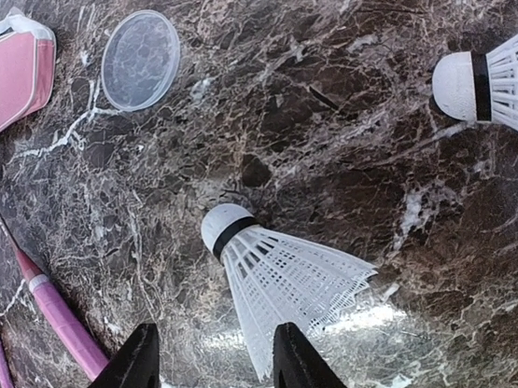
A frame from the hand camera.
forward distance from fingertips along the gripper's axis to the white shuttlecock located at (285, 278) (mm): 34
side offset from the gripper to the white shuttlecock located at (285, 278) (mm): 29 right
